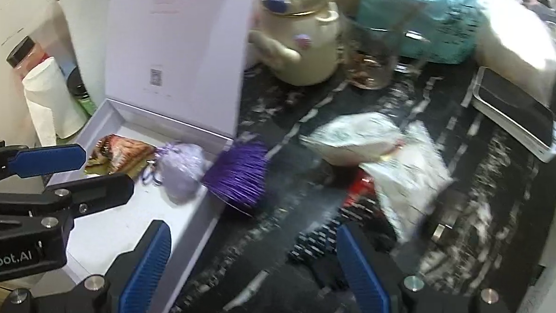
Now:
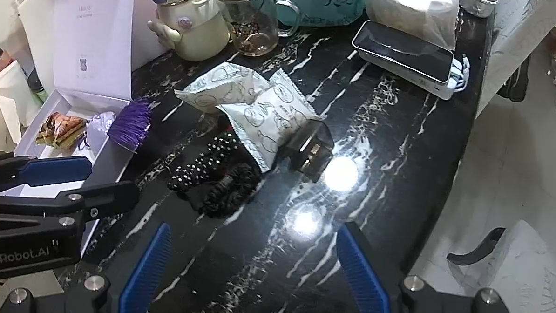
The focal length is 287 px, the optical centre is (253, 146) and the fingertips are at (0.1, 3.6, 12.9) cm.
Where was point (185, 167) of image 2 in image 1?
[311, 235]
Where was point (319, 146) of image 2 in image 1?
[456, 215]
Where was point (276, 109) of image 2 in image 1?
[426, 177]
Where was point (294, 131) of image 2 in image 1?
[437, 200]
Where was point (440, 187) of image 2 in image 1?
[537, 256]
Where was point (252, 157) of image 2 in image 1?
[391, 227]
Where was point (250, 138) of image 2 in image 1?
[393, 206]
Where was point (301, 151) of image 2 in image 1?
[440, 221]
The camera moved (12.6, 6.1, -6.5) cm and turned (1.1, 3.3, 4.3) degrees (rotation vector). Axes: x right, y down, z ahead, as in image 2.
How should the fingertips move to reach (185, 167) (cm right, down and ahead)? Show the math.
Same point in image 1: (311, 235)
Lens distortion: small
With the camera's turn undone = (311, 235) rotated by (-1.1, -3.3, -4.3) degrees = (301, 236)
Disparity in x = 301 - 185 = 116 px
Pixels from centre = 301 - 253 = 48 px
Depth = (focal length · move right - pixels from centre · move ahead) / disparity = (287 · 12.6 - 48 · (-6.5)) / 116 = (3616.2 - (-312)) / 116 = 3928.2 / 116 = 33.9 cm
Right of the camera ≈ -8.2 cm
Down from the camera ≈ 2.6 cm
Offset = (right, down, depth) - fingertips = (-8.2, 2.6, 33.9) - (0.1, 3.6, 12.9) = (-8.3, -1.0, 21.0) cm
Is that point where the fingertips would close? no
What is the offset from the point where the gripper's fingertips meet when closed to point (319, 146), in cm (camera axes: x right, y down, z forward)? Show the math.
Same point in image 1: (456, 215)
Lens distortion: too large to triangulate
Depth by eye ≈ 30.5 cm
Right of the camera ≈ 7.2 cm
Down from the camera ≈ 0.0 cm
Offset = (right, down, depth) - fingertips = (7.2, 0.0, 30.5) - (0.1, 3.6, 12.9) = (7.1, -3.6, 17.6) cm
Is that point where the fingertips would close? no
